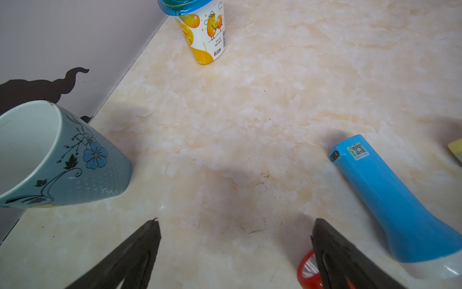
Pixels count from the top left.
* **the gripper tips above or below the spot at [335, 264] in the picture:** above
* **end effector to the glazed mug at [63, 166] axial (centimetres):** 4.3
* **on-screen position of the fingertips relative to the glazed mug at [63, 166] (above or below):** below
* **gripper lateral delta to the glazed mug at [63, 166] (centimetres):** left by 13.4
